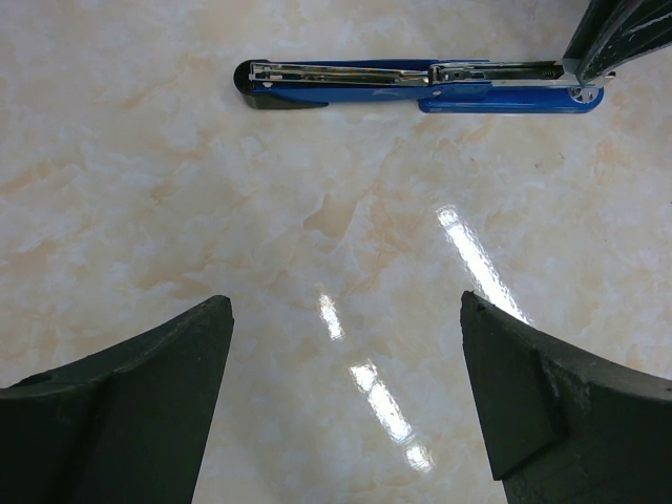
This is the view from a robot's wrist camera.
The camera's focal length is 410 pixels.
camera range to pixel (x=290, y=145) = 0.307 m
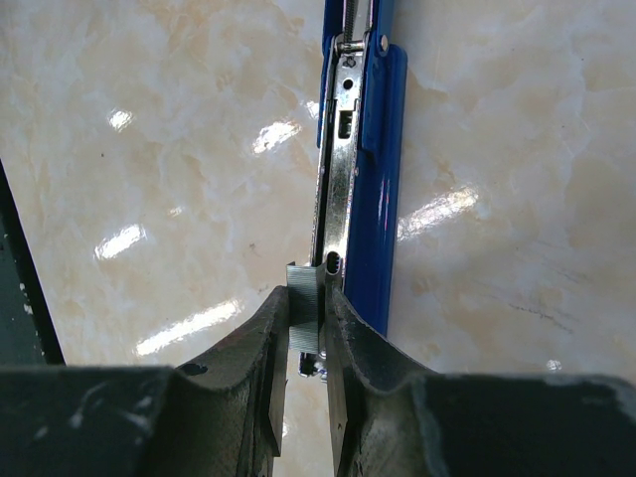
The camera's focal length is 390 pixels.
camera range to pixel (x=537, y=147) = 0.148 m
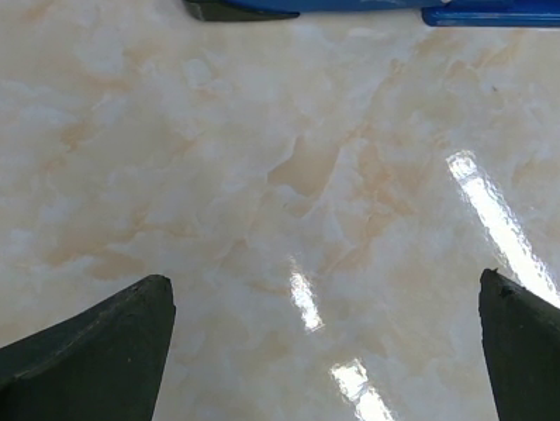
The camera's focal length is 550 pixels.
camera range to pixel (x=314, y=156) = 0.302 m
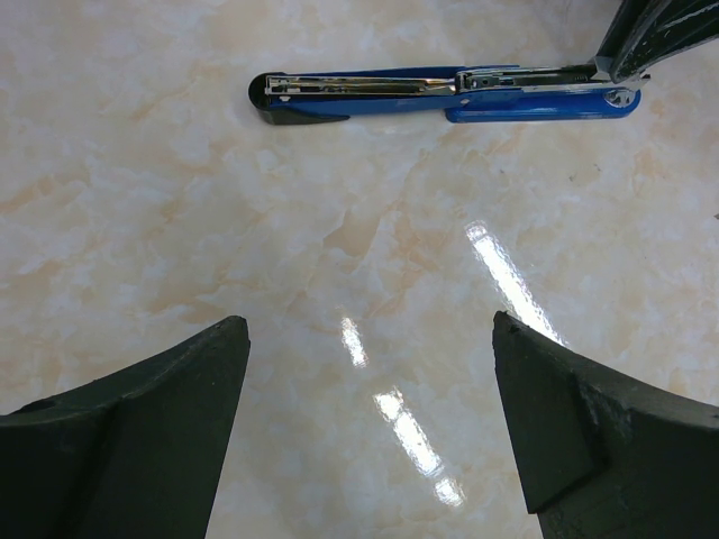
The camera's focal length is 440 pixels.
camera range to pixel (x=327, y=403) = 0.288 m
